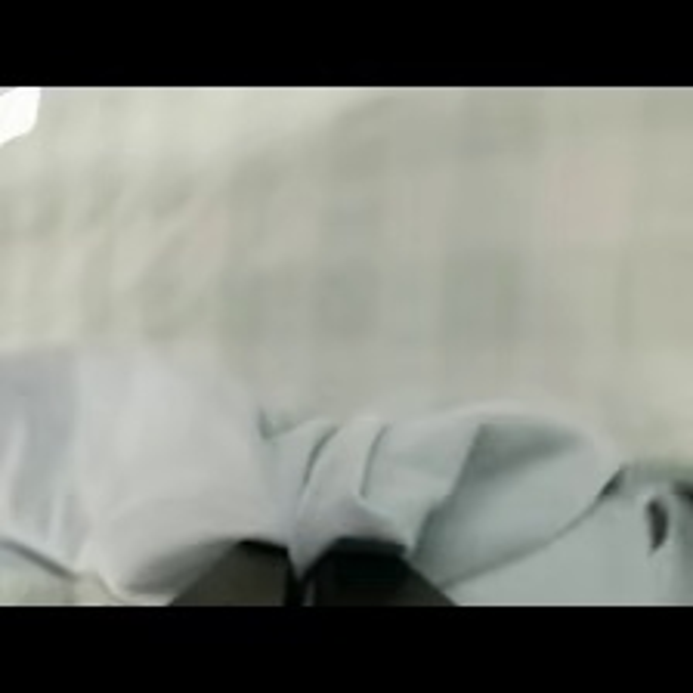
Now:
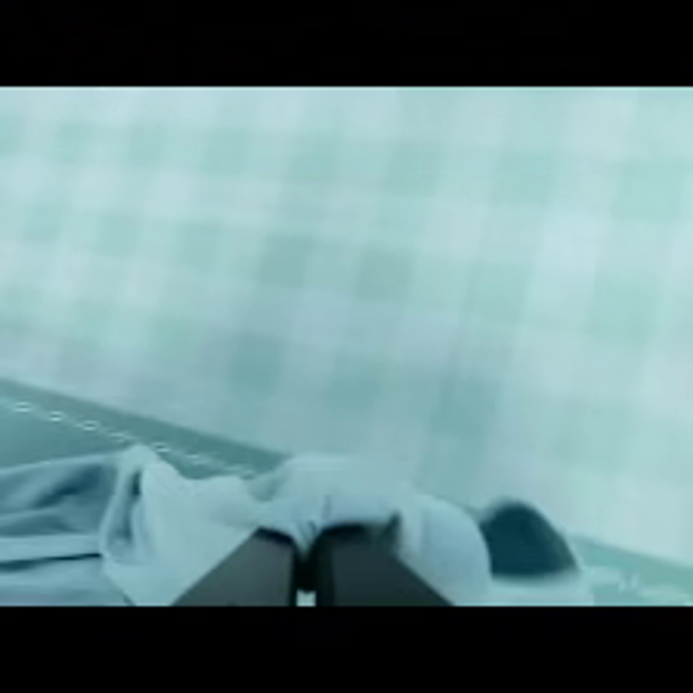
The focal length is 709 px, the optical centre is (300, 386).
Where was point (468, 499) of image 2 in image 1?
out of view
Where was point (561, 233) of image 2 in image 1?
out of view
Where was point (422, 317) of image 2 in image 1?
out of view
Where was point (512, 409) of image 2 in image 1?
out of view
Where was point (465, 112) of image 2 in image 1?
out of view
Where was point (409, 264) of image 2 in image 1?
out of view
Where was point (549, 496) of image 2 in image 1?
out of view
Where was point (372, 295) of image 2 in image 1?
out of view
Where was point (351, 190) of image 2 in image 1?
out of view
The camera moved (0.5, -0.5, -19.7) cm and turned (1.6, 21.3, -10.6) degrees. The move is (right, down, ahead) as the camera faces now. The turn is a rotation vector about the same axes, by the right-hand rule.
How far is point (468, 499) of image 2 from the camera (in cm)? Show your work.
Match in image 1: out of view, so can't triangulate
Estimated depth ≈ 44.4 cm
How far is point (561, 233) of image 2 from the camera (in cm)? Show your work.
Match in image 1: out of view, so can't triangulate
Estimated depth ≈ 45.8 cm
